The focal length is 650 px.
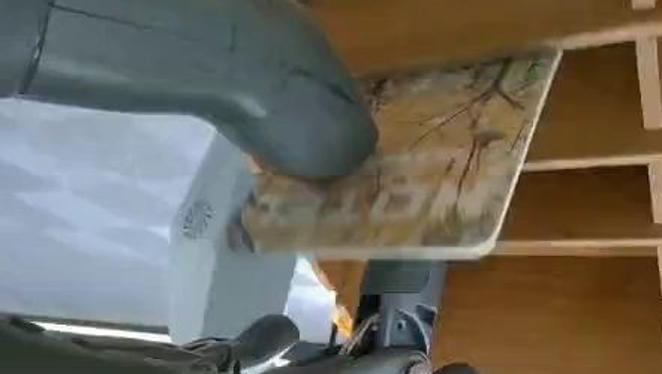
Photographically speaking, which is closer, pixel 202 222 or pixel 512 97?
pixel 512 97

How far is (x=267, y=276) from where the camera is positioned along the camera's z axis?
4.504 feet

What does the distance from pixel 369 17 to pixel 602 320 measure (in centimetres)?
13.1

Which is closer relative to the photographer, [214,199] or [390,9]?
[390,9]

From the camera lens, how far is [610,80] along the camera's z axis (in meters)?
0.138

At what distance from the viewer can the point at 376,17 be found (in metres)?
0.147

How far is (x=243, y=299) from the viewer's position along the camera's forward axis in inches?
51.54

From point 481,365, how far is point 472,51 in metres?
0.133

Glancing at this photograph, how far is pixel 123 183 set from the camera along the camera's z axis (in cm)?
282.0

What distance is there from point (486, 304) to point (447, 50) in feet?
0.415

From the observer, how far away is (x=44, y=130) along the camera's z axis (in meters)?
2.437

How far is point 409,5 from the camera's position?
14.3 centimetres

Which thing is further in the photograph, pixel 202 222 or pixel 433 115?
pixel 202 222

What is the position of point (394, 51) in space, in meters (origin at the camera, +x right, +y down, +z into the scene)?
(0.014, -0.029, 0.139)

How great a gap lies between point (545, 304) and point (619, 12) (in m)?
0.130

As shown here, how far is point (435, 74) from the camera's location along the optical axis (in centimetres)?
13.4

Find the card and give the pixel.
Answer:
(417, 163)

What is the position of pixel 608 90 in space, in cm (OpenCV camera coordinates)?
(5.9, -2.0, 13.7)
